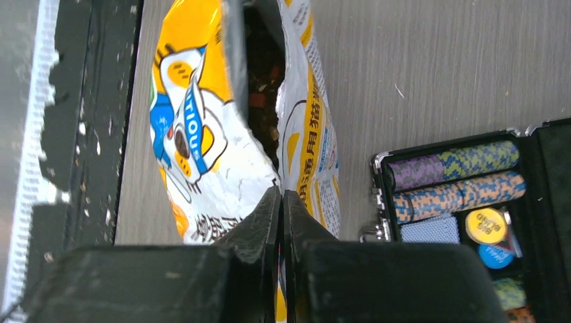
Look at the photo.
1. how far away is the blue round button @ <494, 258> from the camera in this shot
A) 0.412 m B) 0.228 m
A) 0.412 m
